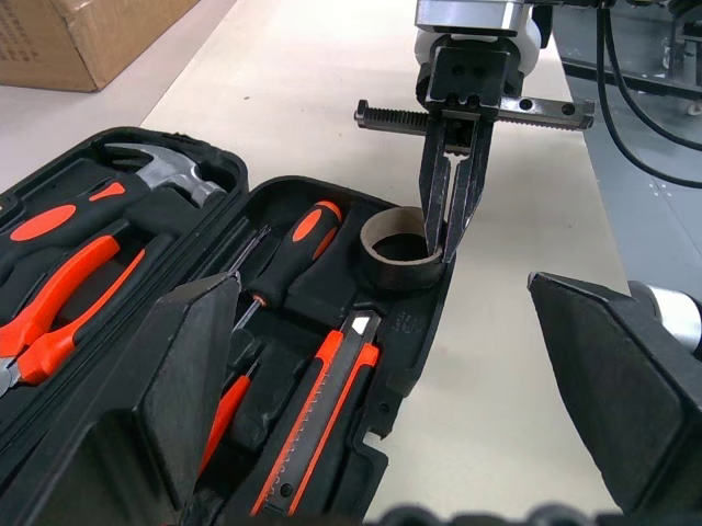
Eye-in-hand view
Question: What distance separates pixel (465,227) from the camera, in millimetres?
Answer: about 234 mm

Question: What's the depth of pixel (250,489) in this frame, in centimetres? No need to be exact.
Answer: about 18 cm

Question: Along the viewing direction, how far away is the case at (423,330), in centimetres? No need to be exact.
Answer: about 22 cm

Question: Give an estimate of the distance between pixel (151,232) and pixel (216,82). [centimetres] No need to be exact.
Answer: about 22 cm

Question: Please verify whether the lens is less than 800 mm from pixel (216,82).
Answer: yep

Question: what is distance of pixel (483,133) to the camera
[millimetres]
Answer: about 233 mm

